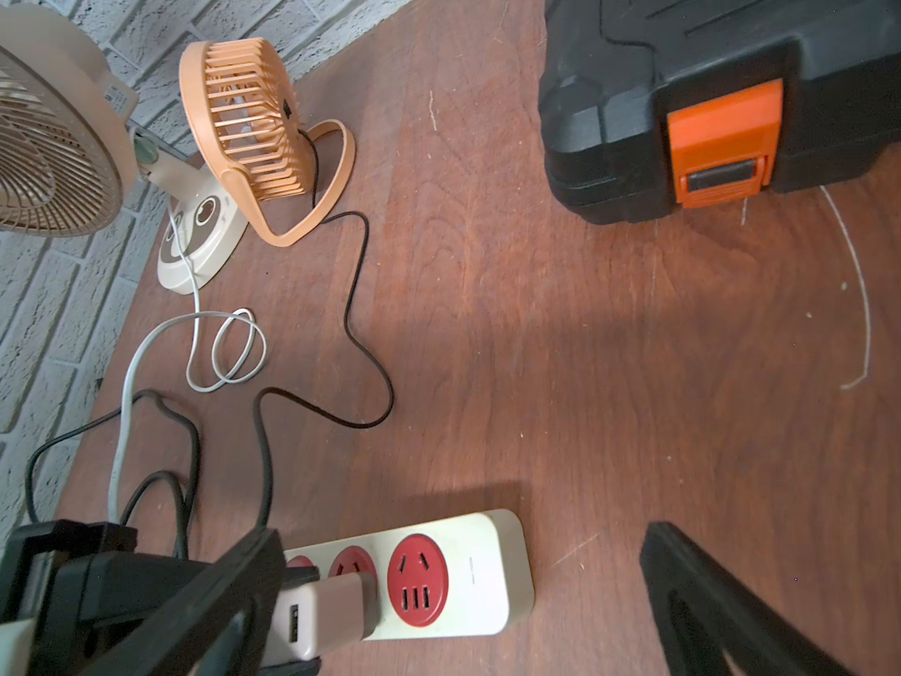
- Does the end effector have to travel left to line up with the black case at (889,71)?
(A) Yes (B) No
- (B)
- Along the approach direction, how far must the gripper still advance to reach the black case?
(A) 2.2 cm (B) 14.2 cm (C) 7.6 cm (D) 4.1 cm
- (C)
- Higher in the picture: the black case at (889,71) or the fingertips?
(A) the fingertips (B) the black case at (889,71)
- (B)
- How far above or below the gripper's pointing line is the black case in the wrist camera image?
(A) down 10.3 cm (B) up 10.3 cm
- (B)
